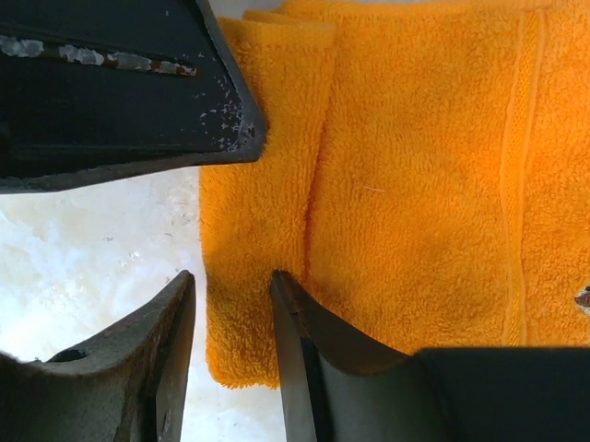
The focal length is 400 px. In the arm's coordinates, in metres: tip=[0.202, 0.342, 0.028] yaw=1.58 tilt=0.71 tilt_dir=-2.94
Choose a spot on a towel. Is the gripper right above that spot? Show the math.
Towel: at (434, 195)
Spot straight below the gripper: (235, 278)
Gap right in the image ~ 0.067 m
Gap up in the image ~ 0.032 m
Image right, in the arm's axes = (cos(yaw), sin(yaw)) = (cos(1.58), sin(1.58)) = (-0.009, 1.000)
Image up, in the arm's axes = (-sin(yaw), cos(yaw)) = (-1.000, -0.009)
Move = gap right * image right + gap up * image up = 0.067 * (-0.009, 1.000) + 0.032 * (-1.000, -0.009) = (-0.033, 0.067) m
New position = tip + move = (0.202, 0.342) + (-0.033, 0.067) = (0.169, 0.409) m
Distance to move = sqrt((-0.033)**2 + 0.067**2) = 0.075 m
Lined up (within 0.02 m)? 0.075 >= 0.02, so no
